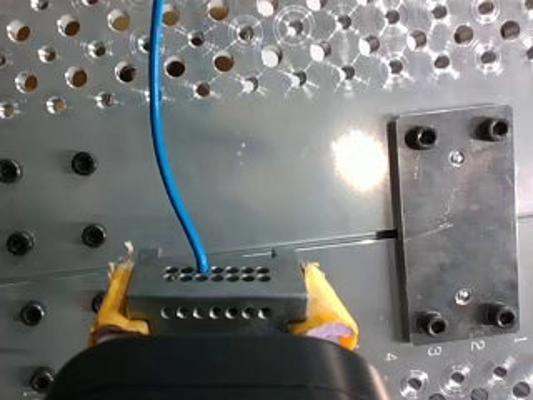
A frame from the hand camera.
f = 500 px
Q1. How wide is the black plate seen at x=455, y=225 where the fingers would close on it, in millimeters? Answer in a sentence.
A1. In reality, the black plate seen at x=455, y=225 is 51 mm wide.

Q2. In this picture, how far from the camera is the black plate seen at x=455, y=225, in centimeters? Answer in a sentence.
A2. Looking through the camera, the black plate seen at x=455, y=225 is about 21.4 cm away.

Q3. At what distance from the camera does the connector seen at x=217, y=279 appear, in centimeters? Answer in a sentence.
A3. The connector seen at x=217, y=279 is at a depth of 11.9 cm.

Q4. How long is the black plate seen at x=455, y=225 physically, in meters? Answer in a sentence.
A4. The span of the black plate seen at x=455, y=225 along its longest direction is 0.098 m.

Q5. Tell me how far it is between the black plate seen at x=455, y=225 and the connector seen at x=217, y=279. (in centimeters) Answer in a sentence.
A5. Taking depth into account, the black plate seen at x=455, y=225 and the connector seen at x=217, y=279 are 14.1 cm apart.

